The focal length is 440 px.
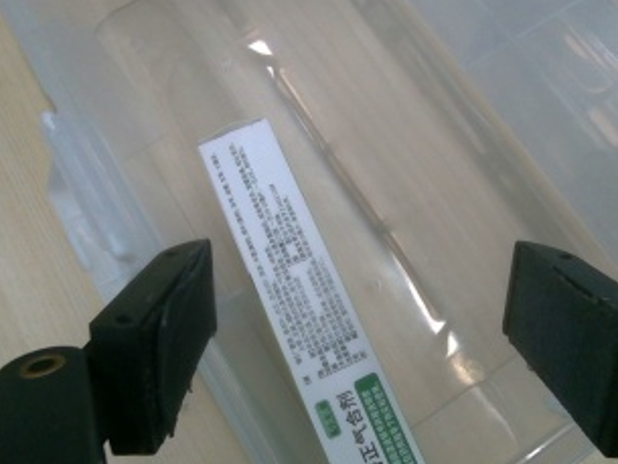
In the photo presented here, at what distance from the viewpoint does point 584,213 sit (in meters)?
0.25

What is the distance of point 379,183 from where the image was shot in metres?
0.26

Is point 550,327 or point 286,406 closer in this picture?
point 550,327

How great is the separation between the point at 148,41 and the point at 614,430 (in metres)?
0.30

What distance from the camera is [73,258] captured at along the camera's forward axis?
0.827ft

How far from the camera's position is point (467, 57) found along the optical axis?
27.5 cm

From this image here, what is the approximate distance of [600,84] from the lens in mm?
270

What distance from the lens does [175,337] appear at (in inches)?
3.07

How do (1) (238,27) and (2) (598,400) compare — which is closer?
(2) (598,400)

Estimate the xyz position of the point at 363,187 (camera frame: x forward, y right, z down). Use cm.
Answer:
(25.8, 3.2, -2.6)

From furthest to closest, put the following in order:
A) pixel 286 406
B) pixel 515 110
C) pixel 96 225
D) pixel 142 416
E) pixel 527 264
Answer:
pixel 515 110 > pixel 286 406 > pixel 96 225 > pixel 527 264 > pixel 142 416

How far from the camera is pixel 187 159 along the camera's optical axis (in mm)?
264

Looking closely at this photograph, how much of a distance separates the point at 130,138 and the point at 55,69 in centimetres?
10.2

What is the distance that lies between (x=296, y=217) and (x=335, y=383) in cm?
5.7

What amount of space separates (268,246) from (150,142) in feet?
0.50

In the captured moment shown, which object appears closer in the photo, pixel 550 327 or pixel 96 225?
pixel 550 327

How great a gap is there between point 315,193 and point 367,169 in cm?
3.5

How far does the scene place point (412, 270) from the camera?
24.7 centimetres

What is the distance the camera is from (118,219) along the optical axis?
5.90 inches

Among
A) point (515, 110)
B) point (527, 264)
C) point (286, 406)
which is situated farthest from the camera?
point (515, 110)

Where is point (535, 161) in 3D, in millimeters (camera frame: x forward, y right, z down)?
(260, 136, -42)

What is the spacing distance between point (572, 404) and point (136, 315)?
0.255 feet

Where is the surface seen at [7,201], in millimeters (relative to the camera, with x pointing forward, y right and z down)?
(260, -177, -18)
